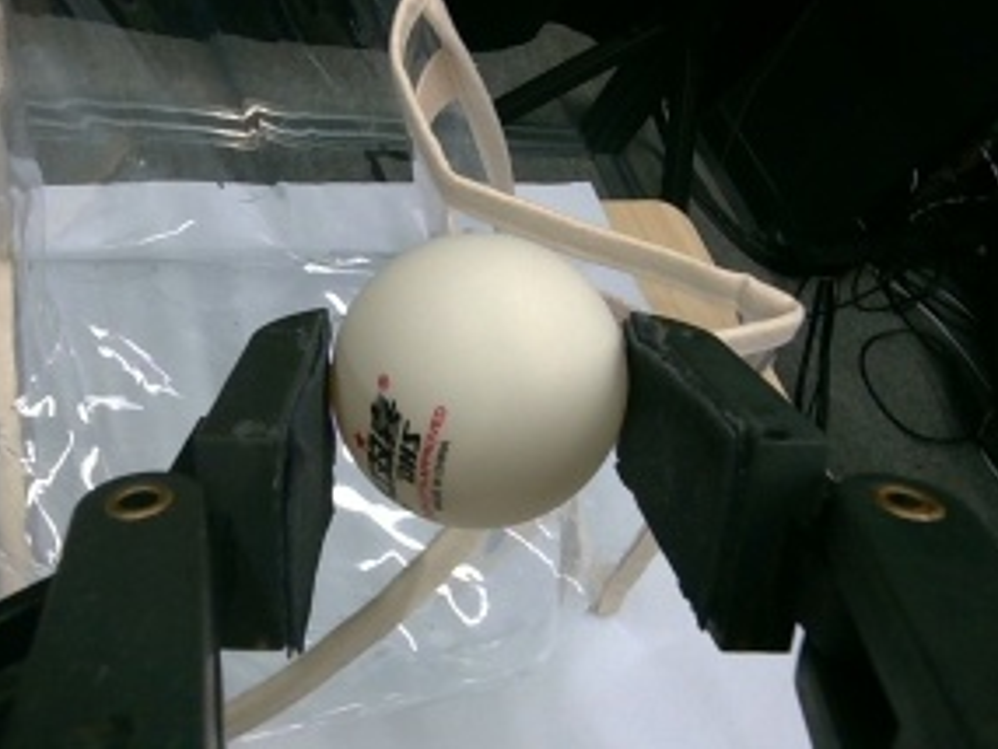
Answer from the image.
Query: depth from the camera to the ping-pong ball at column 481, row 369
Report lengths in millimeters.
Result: 84 millimeters
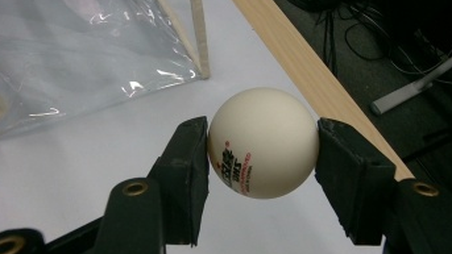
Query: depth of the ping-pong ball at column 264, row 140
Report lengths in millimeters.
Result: 83 millimeters
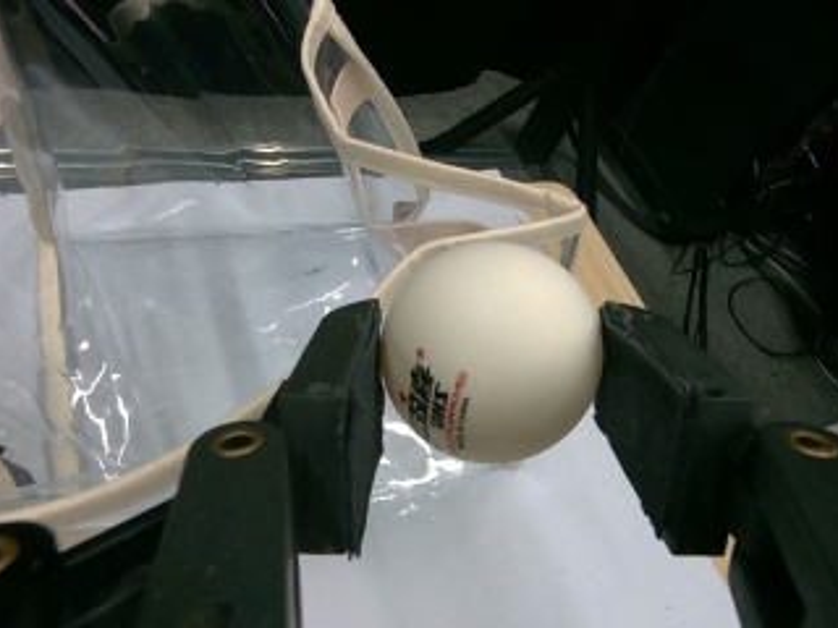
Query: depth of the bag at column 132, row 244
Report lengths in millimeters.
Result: 365 millimeters
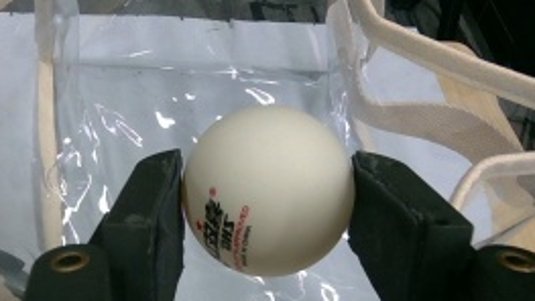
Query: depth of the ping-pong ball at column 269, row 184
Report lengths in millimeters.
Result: 84 millimeters
